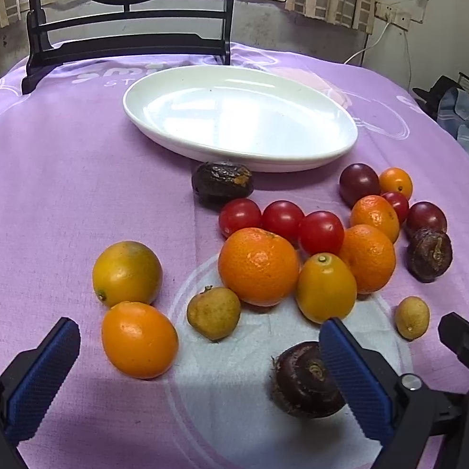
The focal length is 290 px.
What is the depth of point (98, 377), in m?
0.134
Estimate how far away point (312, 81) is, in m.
0.412
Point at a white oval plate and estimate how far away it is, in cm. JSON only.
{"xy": [259, 120], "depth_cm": 31.3}
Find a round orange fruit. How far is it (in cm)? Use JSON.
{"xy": [259, 264], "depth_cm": 14.6}
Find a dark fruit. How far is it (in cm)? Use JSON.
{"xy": [304, 391], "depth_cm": 11.5}
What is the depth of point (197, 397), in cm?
13.1
